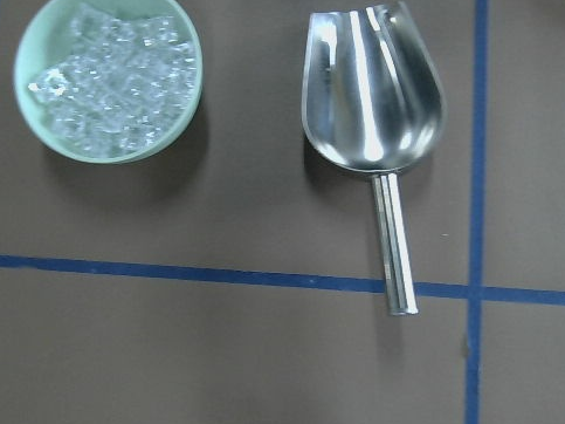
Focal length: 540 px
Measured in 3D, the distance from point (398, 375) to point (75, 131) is 0.296 m.
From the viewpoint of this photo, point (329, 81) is 0.398 m away.
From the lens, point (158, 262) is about 0.419 m away.
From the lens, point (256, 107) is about 0.430 m away.
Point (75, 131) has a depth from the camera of 0.399 m.
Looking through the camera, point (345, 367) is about 0.395 m away.
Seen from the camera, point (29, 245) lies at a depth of 0.429 m.
